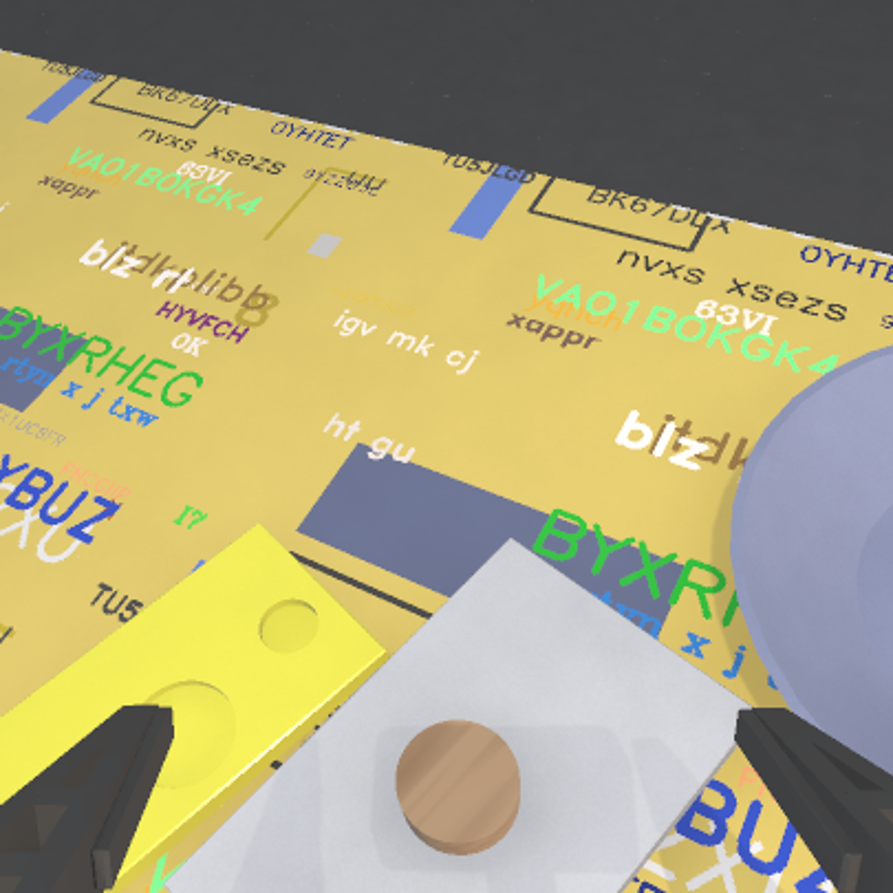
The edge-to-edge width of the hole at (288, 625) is 1.8 centimetres.
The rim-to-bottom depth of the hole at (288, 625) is 0.4 centimetres.
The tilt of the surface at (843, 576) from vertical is 65 deg.
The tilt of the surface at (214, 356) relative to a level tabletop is 0 deg.
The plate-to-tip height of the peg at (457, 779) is 1.1 centimetres.
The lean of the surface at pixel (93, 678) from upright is 90 deg.
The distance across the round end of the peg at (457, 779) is 3.0 centimetres.
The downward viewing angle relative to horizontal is 52 deg.
